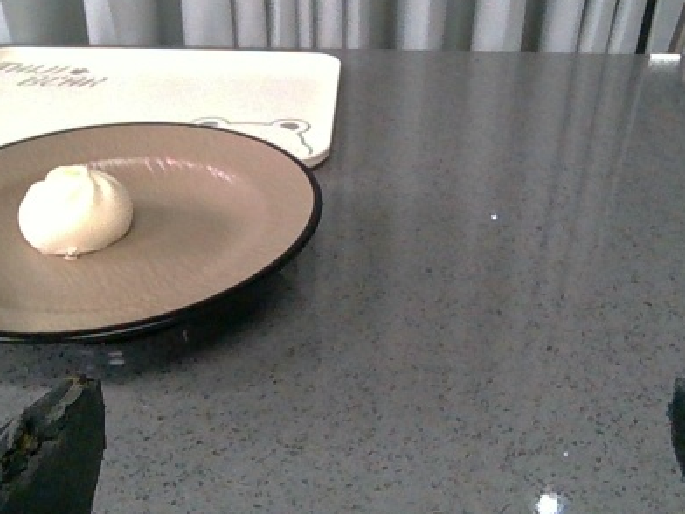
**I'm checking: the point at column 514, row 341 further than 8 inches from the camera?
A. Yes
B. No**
A

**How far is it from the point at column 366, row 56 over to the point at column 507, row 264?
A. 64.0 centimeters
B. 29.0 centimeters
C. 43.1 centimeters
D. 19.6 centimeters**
C

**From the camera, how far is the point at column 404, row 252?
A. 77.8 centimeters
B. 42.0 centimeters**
B

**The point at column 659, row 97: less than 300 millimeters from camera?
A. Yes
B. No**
B

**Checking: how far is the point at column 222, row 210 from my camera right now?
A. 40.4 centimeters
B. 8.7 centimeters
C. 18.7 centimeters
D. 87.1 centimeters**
A

